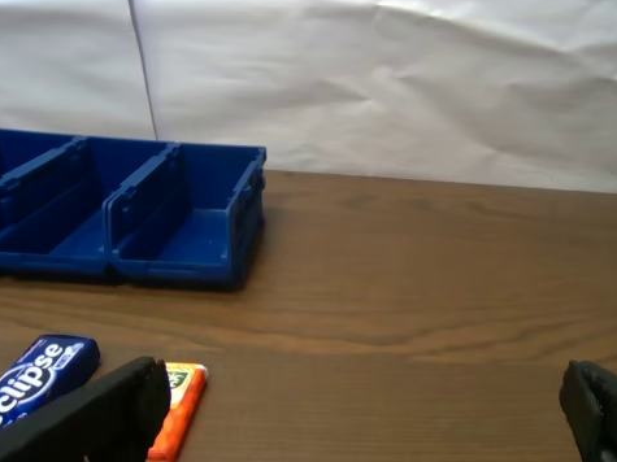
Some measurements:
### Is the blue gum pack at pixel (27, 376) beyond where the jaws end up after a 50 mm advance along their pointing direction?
Yes.

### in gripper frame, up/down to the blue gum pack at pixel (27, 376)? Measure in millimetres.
Down 125 mm.

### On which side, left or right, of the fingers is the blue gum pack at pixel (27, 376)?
Left.

